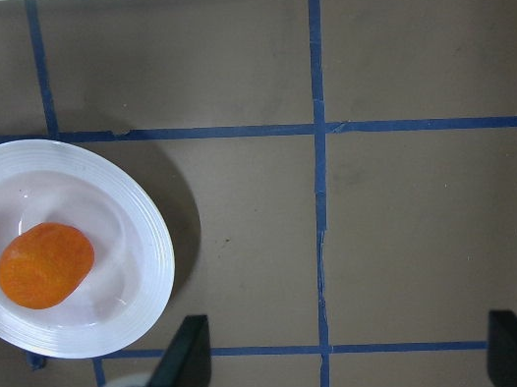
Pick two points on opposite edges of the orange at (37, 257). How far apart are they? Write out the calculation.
Physical size ≈ 6.6 cm
Edges: (18, 238), (72, 292)
Size in the image = sqrt((72 - 18)^2 + (292 - 238)^2) = 76 px
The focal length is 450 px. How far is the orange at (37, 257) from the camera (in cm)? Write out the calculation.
Distance from the camera = focal length * physical size / size in the image = 450 * 6.6 / 76 = 39.1 cm
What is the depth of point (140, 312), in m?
0.440
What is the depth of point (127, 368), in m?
0.491
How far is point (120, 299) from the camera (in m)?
0.447
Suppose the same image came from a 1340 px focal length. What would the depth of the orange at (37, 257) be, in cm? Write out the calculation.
Distance from the camera = focal length * physical size / size in the image = 1340 * 6.6 / 76 = 116.4 cm
